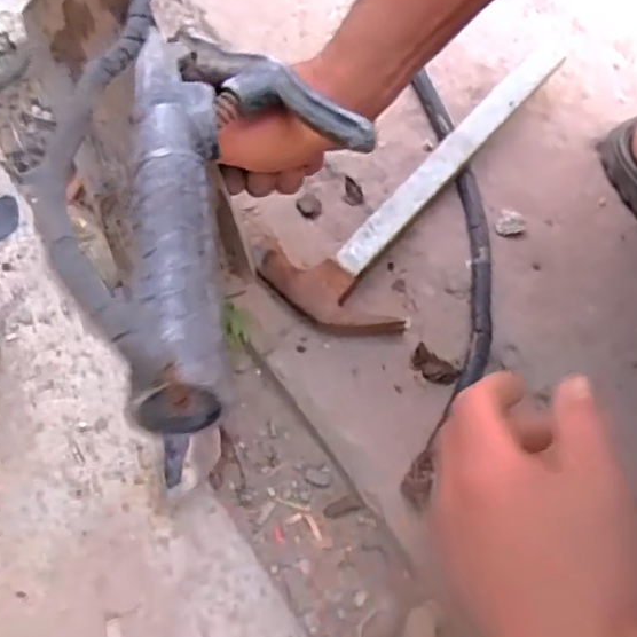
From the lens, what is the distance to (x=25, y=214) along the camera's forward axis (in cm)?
57.1

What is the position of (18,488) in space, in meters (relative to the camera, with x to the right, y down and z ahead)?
(-0.207, 0.118, 0.485)

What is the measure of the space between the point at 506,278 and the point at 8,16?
508 mm

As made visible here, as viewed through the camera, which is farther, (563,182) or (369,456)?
(563,182)

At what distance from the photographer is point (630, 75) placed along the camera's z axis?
67.8 centimetres

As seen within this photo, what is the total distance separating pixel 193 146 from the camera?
13.21 inches

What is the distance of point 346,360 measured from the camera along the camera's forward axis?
0.542 meters

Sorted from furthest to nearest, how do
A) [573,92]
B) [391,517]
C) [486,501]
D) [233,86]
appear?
[573,92], [391,517], [233,86], [486,501]

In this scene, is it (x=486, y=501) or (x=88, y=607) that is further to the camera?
(x=88, y=607)

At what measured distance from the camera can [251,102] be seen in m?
0.369

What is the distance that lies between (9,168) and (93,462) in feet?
0.918

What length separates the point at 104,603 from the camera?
453 mm

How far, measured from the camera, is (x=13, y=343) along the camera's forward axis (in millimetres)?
526

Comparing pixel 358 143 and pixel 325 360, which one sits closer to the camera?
pixel 358 143

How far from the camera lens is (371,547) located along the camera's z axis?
50.3 cm

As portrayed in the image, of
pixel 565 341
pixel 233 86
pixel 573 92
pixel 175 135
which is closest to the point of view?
pixel 175 135

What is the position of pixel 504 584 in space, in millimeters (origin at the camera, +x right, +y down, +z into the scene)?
(74, 106, 282)

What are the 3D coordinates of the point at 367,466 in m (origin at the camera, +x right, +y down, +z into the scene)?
(0.035, 0.107, 0.508)

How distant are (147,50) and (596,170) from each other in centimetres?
40.7

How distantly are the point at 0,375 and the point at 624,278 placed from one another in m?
0.500

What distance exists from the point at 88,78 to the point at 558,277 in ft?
1.291

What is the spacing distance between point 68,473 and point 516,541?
326 millimetres

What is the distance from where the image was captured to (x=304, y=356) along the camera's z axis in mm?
541
